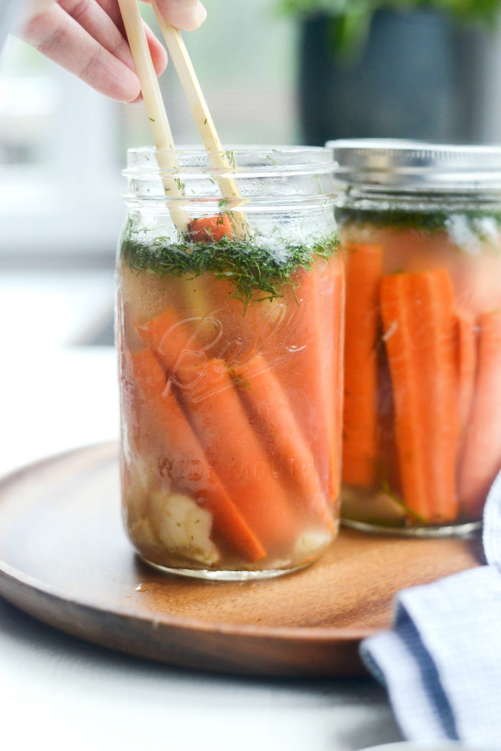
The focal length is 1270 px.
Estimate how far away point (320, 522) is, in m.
0.523
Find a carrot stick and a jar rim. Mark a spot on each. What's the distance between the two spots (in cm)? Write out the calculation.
Carrot stick: at (423, 388), depth ≈ 54.7 cm
Jar rim: at (234, 160), depth ≈ 49.8 cm
Offset across the image ≈ 12.1 cm
Depth offset = 54.7 - 49.8 = 4.9 cm
Distance = sqrt(offset across the image^2 + depth offset^2) = sqrt(12.1^2 + 4.9^2) = 13.1 cm
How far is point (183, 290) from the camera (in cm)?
49.1
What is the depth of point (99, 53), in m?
0.523
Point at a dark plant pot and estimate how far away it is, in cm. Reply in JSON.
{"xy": [394, 80], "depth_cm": 99.9}
